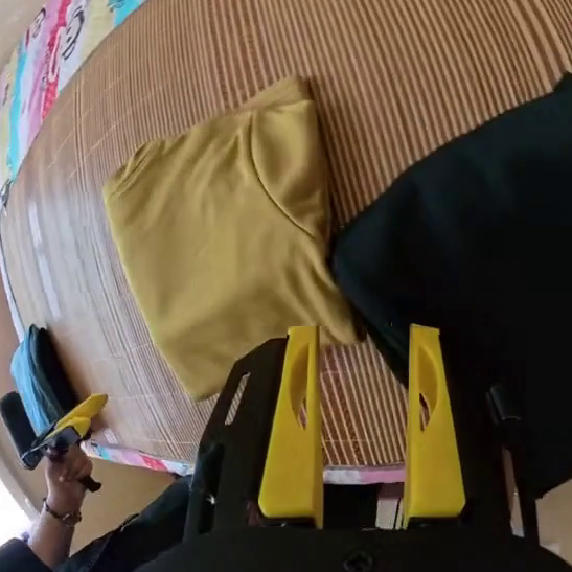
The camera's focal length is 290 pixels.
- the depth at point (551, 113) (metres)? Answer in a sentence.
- Point (551, 113) lies at roughly 0.13 m from the camera.
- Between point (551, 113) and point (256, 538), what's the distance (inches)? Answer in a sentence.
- The actual distance between point (551, 113) and point (256, 538) is close to 11 in.
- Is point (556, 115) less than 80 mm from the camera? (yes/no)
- no
